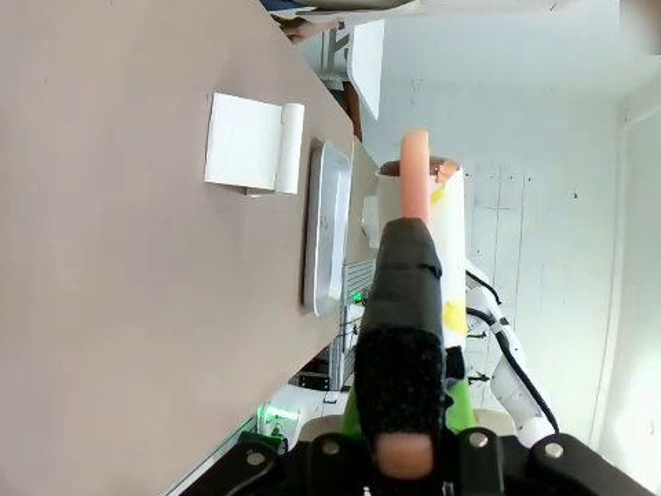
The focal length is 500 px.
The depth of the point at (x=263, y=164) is 22 in.
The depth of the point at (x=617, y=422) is 126 in.
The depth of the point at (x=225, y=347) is 25 in.
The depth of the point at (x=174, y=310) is 20 in.
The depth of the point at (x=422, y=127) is 153 in.
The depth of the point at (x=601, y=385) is 139 in.
